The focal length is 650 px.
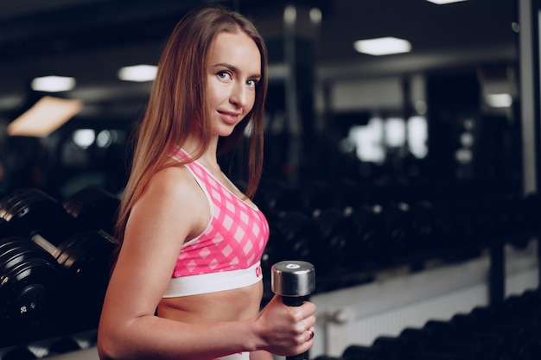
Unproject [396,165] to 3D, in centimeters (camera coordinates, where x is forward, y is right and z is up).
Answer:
(638, 123, 14)

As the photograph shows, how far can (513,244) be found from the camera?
3.24 metres

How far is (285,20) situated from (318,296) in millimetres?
2077

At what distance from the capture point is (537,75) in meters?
2.97

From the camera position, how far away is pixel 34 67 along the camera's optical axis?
13.5 ft

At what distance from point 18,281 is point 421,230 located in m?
1.38

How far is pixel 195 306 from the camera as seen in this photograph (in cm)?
89

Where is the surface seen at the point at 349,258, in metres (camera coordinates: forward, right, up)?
(1.79, 0.22, -0.22)

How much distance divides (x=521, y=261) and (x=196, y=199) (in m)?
2.68

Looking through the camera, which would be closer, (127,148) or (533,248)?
(127,148)

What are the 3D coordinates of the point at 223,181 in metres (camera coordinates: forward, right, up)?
(1.01, -0.07, 0.00)

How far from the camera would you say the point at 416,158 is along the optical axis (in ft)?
16.6

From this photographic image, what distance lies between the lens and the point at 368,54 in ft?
20.1

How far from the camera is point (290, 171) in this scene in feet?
12.3

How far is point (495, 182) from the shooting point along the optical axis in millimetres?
3281

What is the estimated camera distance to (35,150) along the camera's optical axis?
3.55m

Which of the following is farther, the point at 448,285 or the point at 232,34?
the point at 448,285

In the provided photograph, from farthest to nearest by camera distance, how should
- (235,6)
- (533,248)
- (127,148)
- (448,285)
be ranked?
(533,248) → (448,285) → (235,6) → (127,148)

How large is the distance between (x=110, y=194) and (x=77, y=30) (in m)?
2.96

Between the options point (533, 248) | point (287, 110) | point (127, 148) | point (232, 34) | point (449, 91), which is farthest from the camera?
point (449, 91)

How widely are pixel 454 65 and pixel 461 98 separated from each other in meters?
0.47

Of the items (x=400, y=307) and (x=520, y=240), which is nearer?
(x=400, y=307)

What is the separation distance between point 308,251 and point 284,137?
7.78ft
